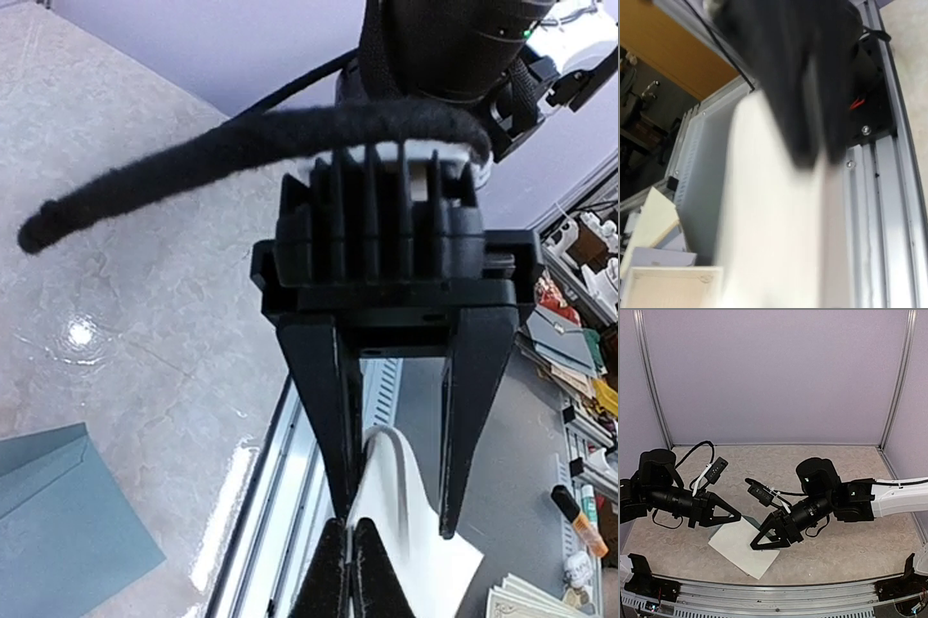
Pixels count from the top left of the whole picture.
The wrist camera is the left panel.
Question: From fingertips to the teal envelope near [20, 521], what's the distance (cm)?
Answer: 27.8 cm

